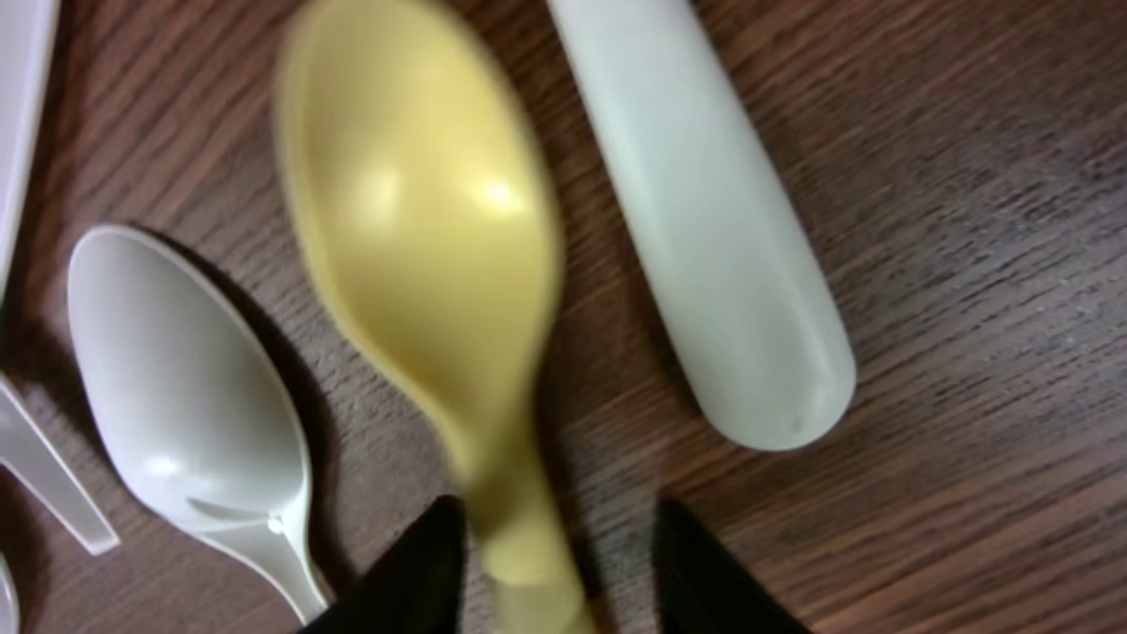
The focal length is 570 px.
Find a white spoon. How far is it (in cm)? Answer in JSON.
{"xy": [185, 390], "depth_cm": 9.5}
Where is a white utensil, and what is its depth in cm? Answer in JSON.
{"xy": [742, 293], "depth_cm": 8.3}
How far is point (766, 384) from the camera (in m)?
0.09
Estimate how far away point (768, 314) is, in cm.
8.3
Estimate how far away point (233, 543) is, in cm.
10.3
